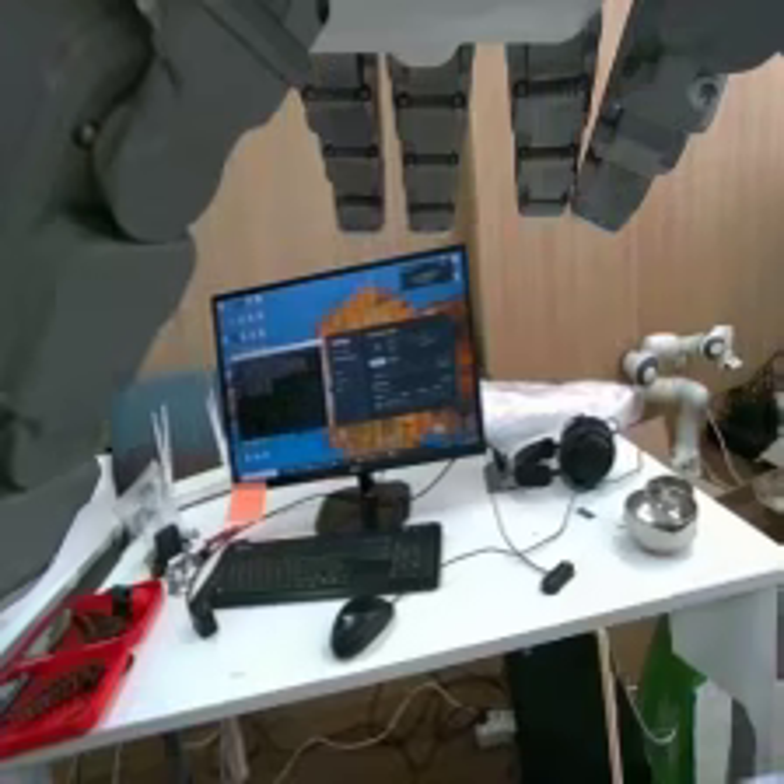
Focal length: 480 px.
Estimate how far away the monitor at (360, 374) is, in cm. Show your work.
Real size ~ 54.7 cm
Edge pixels: (221, 395), (478, 358)
Apparent size = sqrt((478 - 221)**2 + (395 - 358)**2) = 260 px
Depth = focal length * real size / apparent size = 480 * 54.7 / 260 = 101.0 cm
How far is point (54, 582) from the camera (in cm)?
101.1
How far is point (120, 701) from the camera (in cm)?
68.7
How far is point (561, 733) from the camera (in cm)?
82.6
